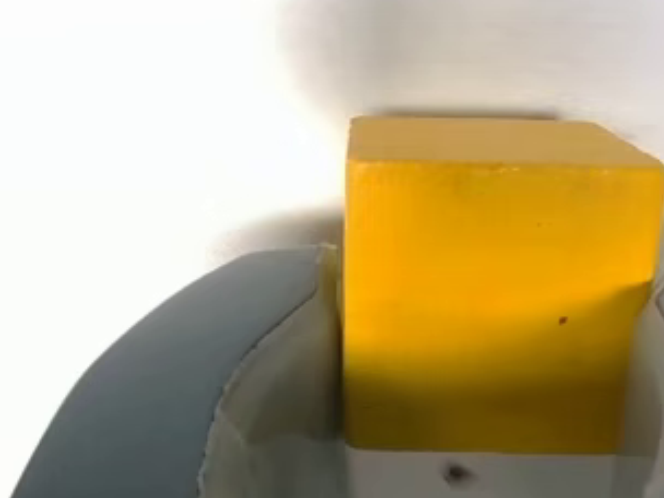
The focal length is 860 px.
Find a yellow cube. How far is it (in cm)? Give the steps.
Location: (503, 236)
Edge pixels: (344, 280), (648, 291)
Size in pixels = sqrt((648 - 344)^2 + (291 - 280)^2) = 304 px
True size ≈ 3.8 cm
Depth = focal length * true size / size in pixels = 860 * 3.8 / 304 = 10.8 cm
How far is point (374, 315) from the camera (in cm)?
11.2
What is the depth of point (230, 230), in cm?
16.6
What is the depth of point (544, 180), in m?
0.104
